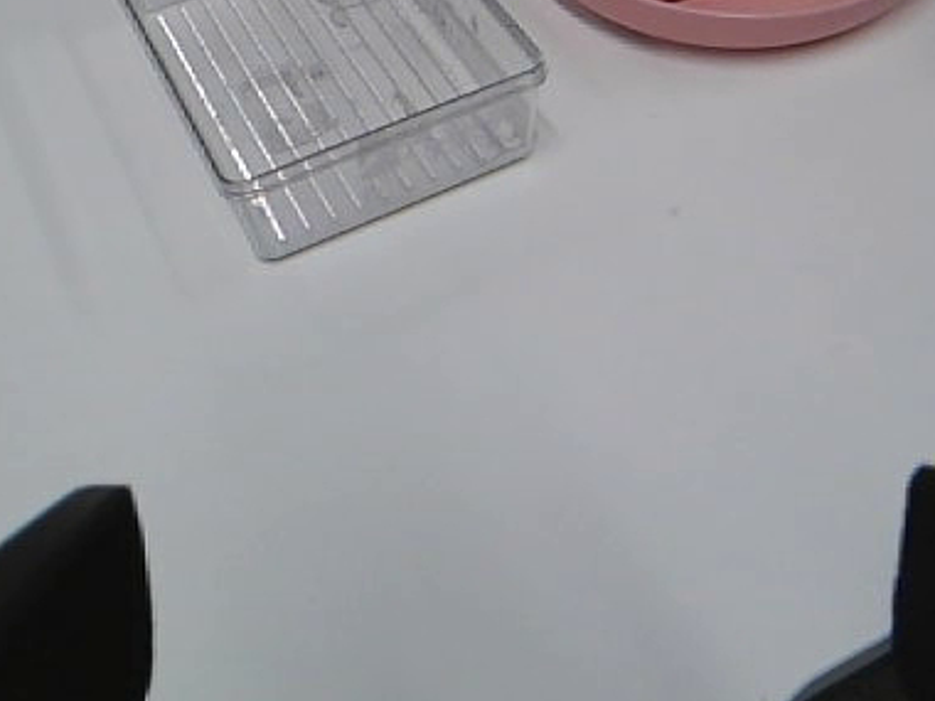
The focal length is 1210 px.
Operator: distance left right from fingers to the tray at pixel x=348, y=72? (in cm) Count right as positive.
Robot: -6.8
